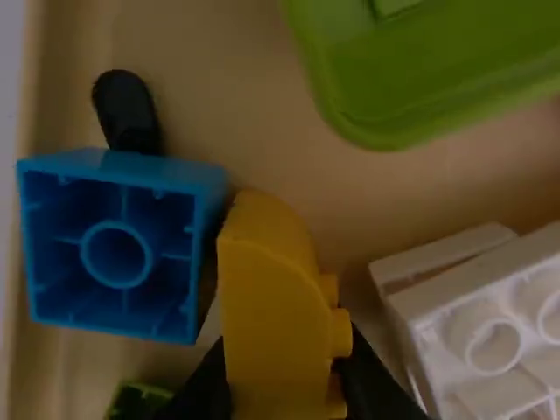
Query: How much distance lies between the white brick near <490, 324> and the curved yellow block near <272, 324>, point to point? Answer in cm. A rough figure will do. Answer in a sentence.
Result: The segment joining the white brick near <490, 324> and the curved yellow block near <272, 324> has a length of 4cm.
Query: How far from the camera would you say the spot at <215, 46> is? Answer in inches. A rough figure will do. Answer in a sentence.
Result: The spot at <215, 46> sits 3in from the camera.
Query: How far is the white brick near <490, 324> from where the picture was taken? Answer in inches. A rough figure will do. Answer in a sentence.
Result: In this image, the depth of the white brick near <490, 324> is roughly 3in.
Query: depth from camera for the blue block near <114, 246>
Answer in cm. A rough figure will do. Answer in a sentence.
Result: From the viewpoint of this photo, the blue block near <114, 246> is 7cm away.
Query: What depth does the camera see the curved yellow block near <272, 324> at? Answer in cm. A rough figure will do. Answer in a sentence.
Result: Relative to the camera, the curved yellow block near <272, 324> sits at a depth of 6cm.
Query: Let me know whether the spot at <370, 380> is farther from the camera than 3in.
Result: No.
